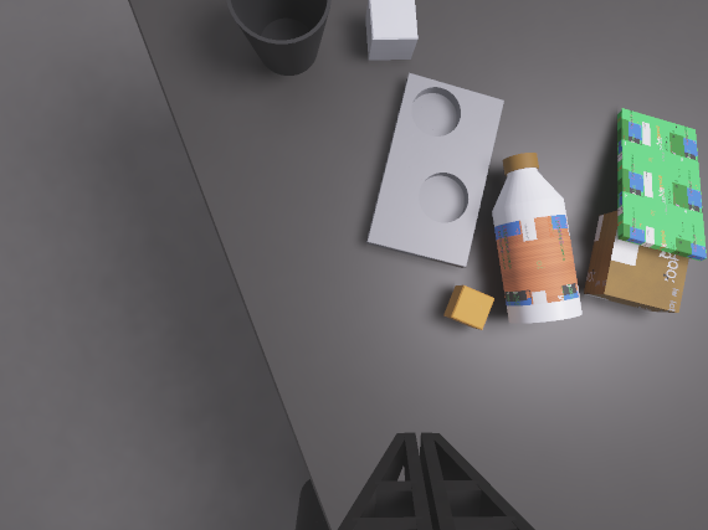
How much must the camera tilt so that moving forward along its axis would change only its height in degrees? 5
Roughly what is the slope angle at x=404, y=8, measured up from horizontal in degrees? 0
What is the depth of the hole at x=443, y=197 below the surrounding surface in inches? 0.5
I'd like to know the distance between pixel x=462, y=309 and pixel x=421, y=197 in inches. 4.3
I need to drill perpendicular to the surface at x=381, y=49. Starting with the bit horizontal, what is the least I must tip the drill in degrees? 0
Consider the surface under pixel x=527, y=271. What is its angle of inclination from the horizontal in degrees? 39
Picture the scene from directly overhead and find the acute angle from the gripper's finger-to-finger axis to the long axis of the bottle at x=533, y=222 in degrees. 81
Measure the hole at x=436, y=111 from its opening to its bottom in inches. 0.5
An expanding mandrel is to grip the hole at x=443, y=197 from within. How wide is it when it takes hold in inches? 1.8
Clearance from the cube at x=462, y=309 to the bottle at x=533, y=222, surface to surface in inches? 0.4
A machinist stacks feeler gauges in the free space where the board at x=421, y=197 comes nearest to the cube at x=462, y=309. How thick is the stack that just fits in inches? 0.7
